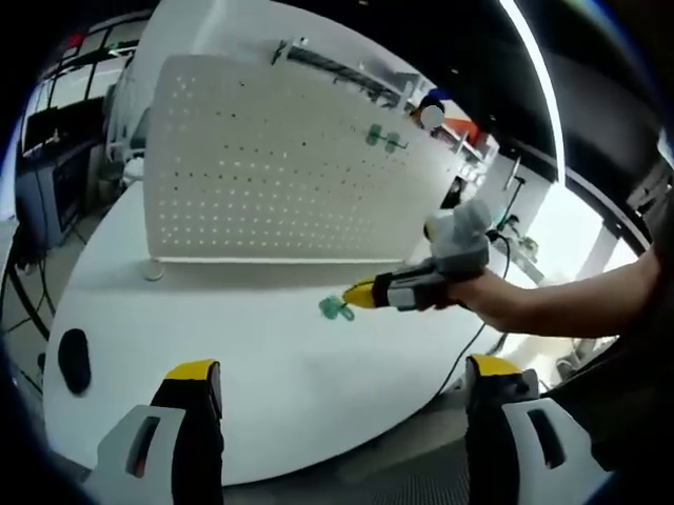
Between the spot at 259,97 and the spot at 363,159, the one that lies farther from the camera is the spot at 363,159.
The z-distance from the camera to the big white round table at pixel 263,358 is 28.8 cm.
Comparing how far the spot at 333,329 and the spot at 479,347 are from the camera, the nearer is the spot at 333,329.
The estimated depth of the spot at 365,234 from the camera is 55.0 cm.
The depth of the spot at 514,136 is 295.2 cm.
